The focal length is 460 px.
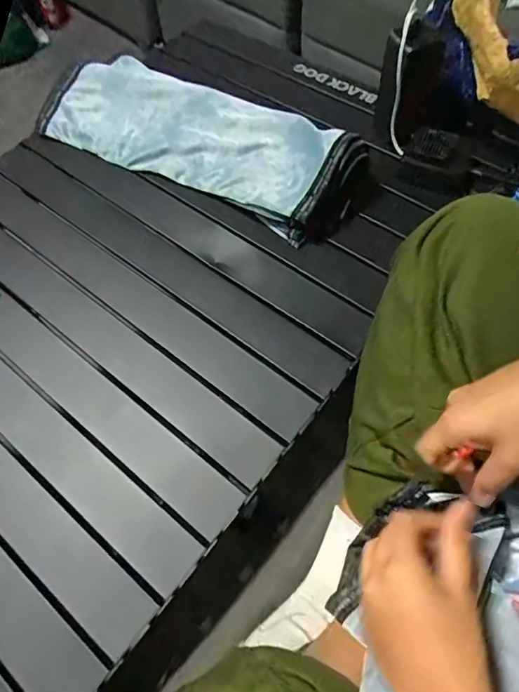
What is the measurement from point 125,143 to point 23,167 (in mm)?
149

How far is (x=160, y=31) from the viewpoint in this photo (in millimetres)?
1468

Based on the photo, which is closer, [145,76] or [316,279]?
[316,279]

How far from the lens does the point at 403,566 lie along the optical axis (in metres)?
0.28

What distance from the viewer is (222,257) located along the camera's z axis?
56.6cm

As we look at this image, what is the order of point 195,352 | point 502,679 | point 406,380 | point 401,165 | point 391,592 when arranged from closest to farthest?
point 391,592
point 502,679
point 406,380
point 195,352
point 401,165

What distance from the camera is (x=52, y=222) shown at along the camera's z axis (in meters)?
0.61

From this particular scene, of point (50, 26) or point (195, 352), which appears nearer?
point (195, 352)

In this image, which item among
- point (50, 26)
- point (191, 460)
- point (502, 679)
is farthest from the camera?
point (50, 26)

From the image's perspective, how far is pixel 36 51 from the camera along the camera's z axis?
5.134 ft

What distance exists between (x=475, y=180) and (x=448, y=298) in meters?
0.31

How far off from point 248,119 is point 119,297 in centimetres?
29.7

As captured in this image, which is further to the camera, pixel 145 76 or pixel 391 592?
pixel 145 76

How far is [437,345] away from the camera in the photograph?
1.245 ft

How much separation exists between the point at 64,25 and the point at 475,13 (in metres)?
1.55

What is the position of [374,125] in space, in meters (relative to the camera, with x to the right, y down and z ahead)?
(0.167, -0.319, 0.670)

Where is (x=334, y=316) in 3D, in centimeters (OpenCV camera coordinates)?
(8.5, -3.4, 52.3)

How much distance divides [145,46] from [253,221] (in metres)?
1.33

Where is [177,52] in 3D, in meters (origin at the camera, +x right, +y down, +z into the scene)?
(-0.263, -0.944, 1.491)

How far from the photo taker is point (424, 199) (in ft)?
2.01

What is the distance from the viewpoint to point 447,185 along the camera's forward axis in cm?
59.6

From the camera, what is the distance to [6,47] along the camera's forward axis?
1.50 meters

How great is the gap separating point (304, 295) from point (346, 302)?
0.163ft
